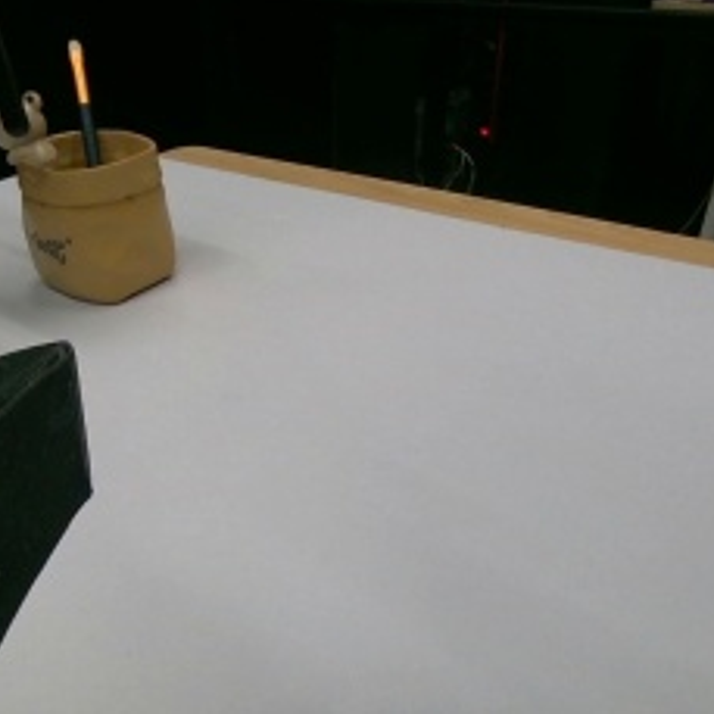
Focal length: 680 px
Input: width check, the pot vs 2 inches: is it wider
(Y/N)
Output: Y
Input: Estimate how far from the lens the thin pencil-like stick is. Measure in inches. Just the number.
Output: 14.7
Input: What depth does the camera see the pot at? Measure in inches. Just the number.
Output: 13.7
